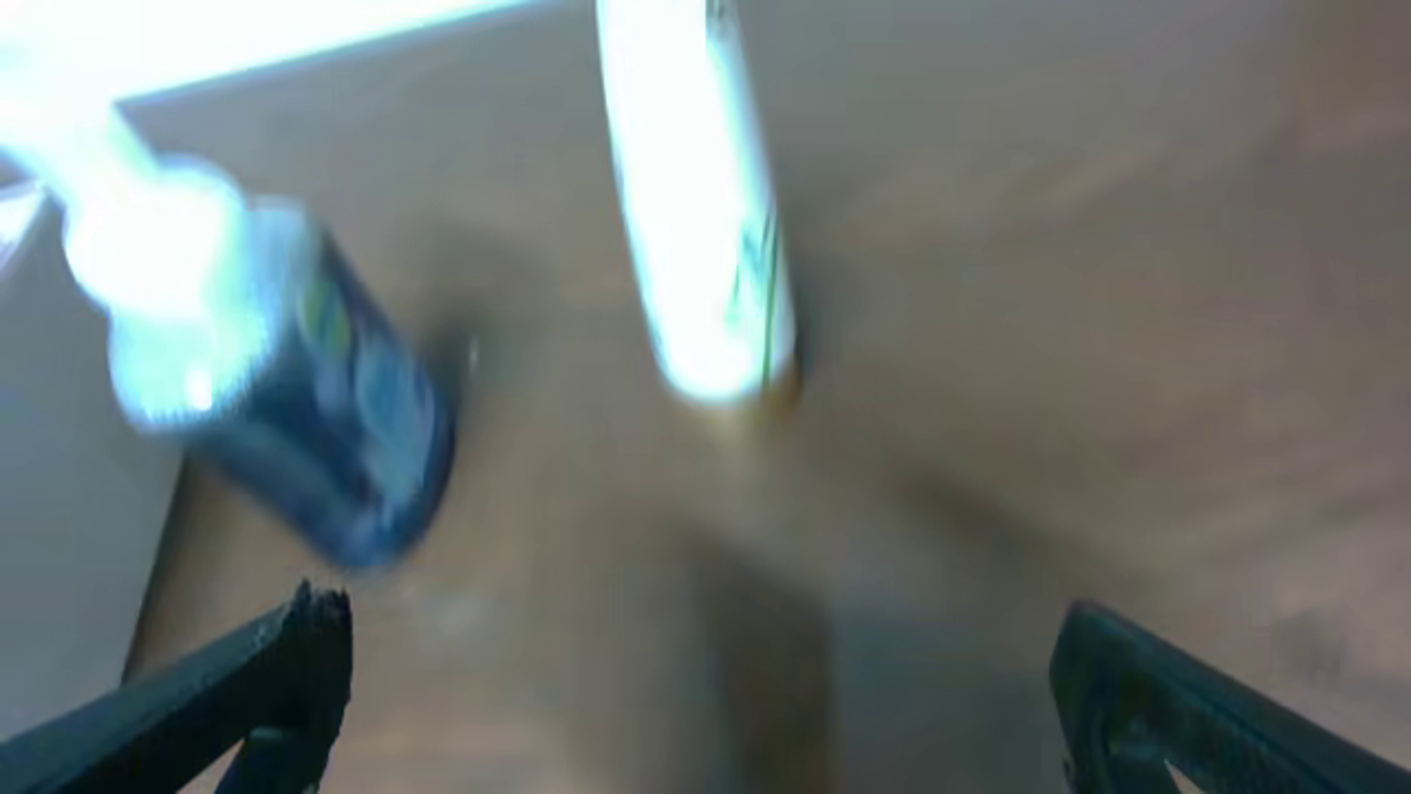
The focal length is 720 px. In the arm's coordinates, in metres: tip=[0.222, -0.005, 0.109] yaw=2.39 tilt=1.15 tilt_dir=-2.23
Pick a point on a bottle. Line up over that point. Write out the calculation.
Bottle: pixel (688, 151)
Spot straight below the gripper: below the image
Error right in the image ~ -0.003 m
Error up in the image ~ 0.122 m
Image right, in the arm's axes = (cos(yaw), sin(yaw)) = (cos(2.39), sin(2.39)) = (-0.731, 0.683)
Image up, in the arm's axes = (-sin(yaw), cos(yaw)) = (-0.683, -0.731)
Move = error right * image right + error up * image up = -0.003 * (-0.731, 0.683) + 0.122 * (-0.683, -0.731) = (-0.081, -0.091) m
New position = tip + move = (0.222, -0.005) + (-0.081, -0.091) = (0.141, -0.096) m
Distance to move = sqrt((-0.081)**2 + (-0.091)**2) = 0.122 m
Already lined up (within 0.02 m)? 0.122 >= 0.02, so no
